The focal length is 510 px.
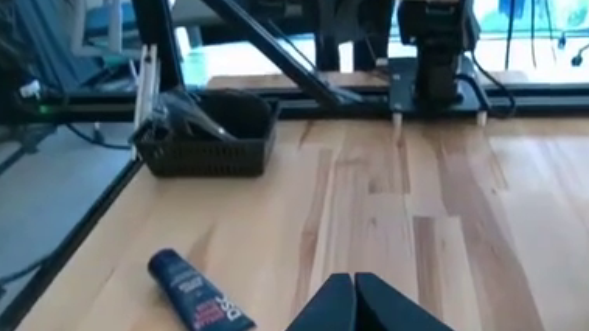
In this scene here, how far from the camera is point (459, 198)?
503mm

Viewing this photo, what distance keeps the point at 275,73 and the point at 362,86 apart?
0.165 meters

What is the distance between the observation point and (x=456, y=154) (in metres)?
0.579

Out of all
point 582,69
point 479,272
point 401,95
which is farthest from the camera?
point 582,69

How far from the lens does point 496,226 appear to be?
45.7cm

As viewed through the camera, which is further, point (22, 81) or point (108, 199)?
point (22, 81)

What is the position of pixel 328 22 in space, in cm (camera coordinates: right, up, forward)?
(2.5, 10.2, 37.1)

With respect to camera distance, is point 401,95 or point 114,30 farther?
point 114,30

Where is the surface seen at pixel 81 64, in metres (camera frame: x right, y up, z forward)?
(-1.226, 0.577, 2.993)

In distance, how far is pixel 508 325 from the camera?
0.356 meters

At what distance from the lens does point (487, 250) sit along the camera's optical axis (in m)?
0.428

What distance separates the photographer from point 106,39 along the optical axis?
99.19 inches

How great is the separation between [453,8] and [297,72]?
28.3cm

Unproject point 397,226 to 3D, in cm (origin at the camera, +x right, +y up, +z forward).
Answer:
(9.7, -5.7, 47.0)

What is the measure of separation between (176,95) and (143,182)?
0.115 meters

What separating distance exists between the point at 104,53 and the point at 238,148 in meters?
2.198

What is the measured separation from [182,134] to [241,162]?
0.070m

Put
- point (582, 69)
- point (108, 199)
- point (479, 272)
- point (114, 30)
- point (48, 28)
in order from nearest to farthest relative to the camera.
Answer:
point (479, 272) < point (108, 199) < point (582, 69) < point (114, 30) < point (48, 28)

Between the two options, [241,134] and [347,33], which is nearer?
[347,33]

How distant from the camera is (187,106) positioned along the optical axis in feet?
1.743

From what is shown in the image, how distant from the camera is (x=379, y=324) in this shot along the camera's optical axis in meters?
0.078

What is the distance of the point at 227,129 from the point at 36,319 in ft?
0.993

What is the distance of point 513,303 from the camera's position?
373 mm
